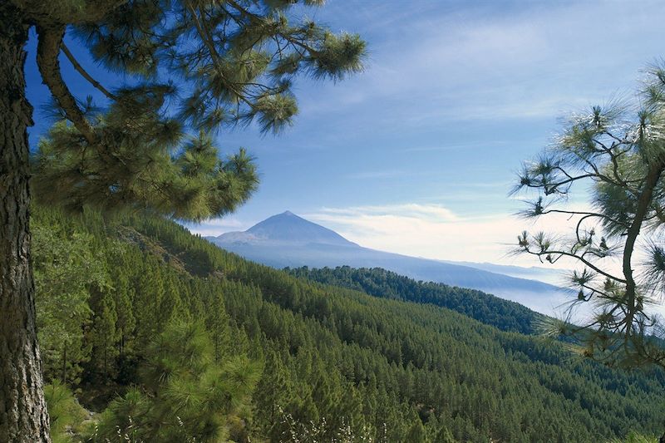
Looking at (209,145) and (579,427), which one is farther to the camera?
(579,427)

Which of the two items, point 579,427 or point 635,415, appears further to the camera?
point 635,415

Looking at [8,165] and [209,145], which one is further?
[209,145]

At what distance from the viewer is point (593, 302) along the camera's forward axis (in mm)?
3432

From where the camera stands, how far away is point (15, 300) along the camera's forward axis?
2.25 meters

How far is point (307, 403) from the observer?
22656mm

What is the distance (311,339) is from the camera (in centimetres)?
5469

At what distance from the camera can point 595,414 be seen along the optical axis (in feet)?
239

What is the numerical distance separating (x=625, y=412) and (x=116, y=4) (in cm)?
10295

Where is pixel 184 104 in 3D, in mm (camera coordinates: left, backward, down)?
(1645, -4027, -1300)

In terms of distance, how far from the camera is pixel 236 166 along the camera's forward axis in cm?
487

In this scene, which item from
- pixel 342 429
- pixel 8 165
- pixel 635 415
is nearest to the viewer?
pixel 8 165

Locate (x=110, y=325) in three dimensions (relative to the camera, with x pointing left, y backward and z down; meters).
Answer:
(12.67, -20.78, 5.94)

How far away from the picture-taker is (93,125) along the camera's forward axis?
11.5ft

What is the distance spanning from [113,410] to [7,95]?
4975 mm

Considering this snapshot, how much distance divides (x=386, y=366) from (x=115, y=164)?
59.0m

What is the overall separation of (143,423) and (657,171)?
6552 millimetres

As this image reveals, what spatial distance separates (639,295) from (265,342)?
43.5m

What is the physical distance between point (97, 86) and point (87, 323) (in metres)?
22.7

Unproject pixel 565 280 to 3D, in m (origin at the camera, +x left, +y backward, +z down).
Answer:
(-2.22, -3.46, 0.56)

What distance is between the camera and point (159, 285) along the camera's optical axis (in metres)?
29.9

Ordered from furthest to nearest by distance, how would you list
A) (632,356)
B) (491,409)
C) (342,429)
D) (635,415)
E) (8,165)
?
(635,415) → (491,409) → (342,429) → (632,356) → (8,165)

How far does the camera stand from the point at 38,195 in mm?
3762
